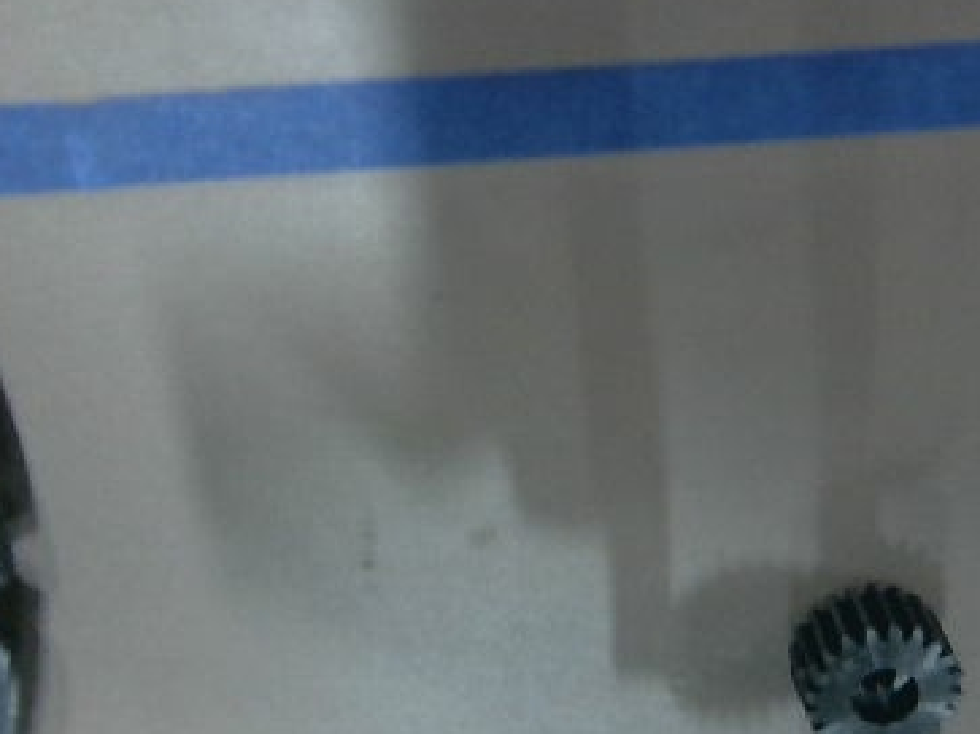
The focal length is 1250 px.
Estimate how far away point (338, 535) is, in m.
0.15
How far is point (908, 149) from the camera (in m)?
0.14
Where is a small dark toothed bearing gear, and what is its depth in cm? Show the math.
Pixel: (870, 657)
Edge pixels: (805, 704), (943, 636)
Span in pixels = √((943 − 805)² + (704 − 636)²) = 154 px
True span ≈ 2.0 cm
Depth = focal length × true span ÷ span in pixels = 1250 × 2.0 ÷ 154 = 16.2 cm
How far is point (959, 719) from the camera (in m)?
0.18
